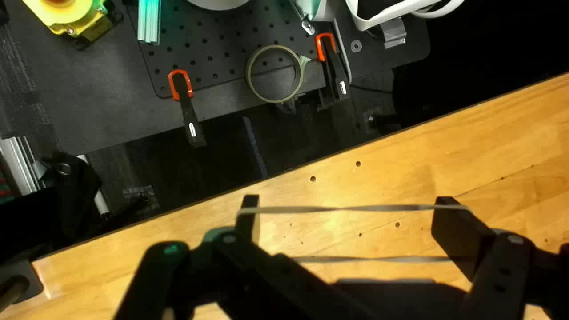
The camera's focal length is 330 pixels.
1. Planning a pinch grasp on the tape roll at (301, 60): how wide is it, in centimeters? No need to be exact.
9 centimeters.
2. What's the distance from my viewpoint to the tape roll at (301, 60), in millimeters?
511 millimeters.
